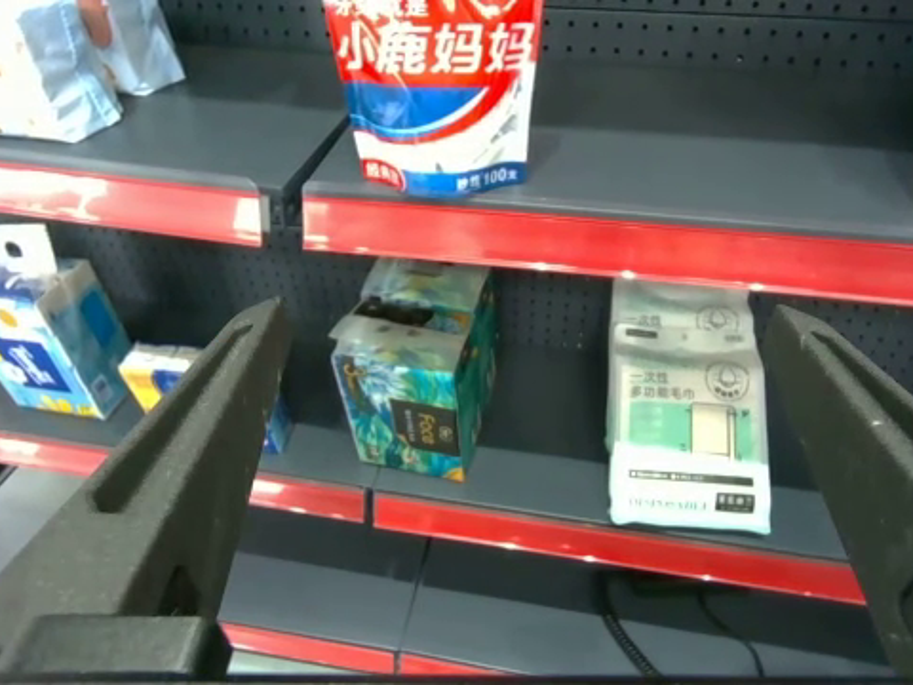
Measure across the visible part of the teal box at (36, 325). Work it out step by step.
Physical size ≈ 19.3 cm
Opposite edges: (7, 268), (83, 415)
Apparent size = √((83 − 7)² + (415 − 268)²) = 165 px
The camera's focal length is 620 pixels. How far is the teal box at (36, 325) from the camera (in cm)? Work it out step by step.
Distance = focal length × physical size / apparent size = 620 × 19.3 / 165 = 72.5 cm
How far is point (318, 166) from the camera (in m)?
0.498
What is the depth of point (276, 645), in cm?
94.7
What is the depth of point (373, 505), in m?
0.716
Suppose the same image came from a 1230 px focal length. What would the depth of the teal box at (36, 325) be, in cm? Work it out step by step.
Distance = focal length × physical size / apparent size = 1230 × 19.3 / 165 = 143.9 cm
